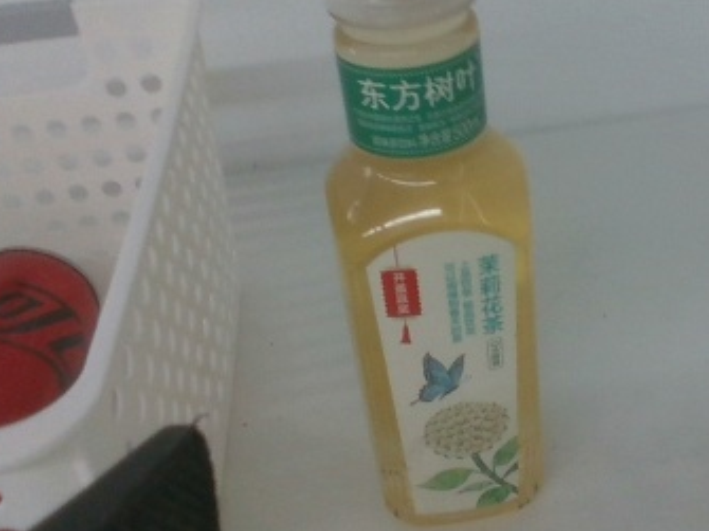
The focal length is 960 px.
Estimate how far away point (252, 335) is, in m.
0.44
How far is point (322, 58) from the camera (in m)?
0.53
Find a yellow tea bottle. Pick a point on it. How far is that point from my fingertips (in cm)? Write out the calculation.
Where the fingertips would meet: at (517, 476), depth: about 11.9 cm
Yellow tea bottle: at (426, 185), depth: about 26.8 cm
Ahead = object depth - fingertip depth = 26.8 - 11.9 = 14.9 cm
Right of the fingertips: about -2.1 cm
Down from the fingertips: about -4.6 cm
Straight-line distance = sqrt(ahead^2 + right^2 + down^2) = sqrt(14.9^2 + (-2.1)^2 + (-4.6)^2) = 15.7 cm
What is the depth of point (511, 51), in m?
0.55
